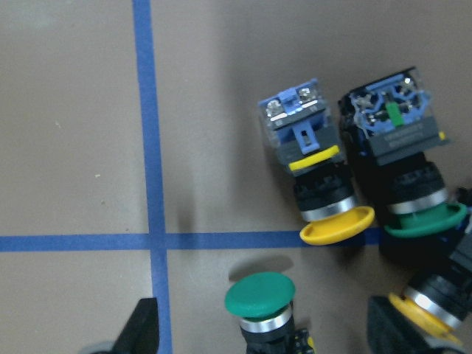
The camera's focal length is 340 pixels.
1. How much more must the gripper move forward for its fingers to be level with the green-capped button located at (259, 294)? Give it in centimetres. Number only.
1.6
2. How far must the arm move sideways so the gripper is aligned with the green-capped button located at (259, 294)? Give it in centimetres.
0.1 to the left
